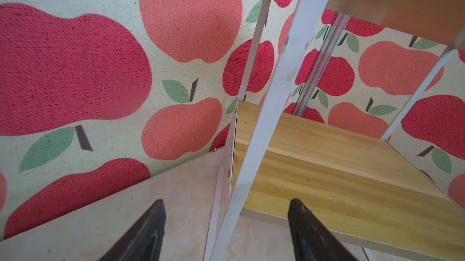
[request] how far is the white leg at x=265, y=131 off the gripper centerline, left or right?
[reply] Right 24 mm.
[request] Work out how far the white leg at x=265, y=131 is from the camera's viewpoint.
[reply] 105 mm.
[request] As viewed from the wrist camera, by how much is the white leg at x=265, y=131 above or below the gripper's line?
[reply] Up 28 mm.
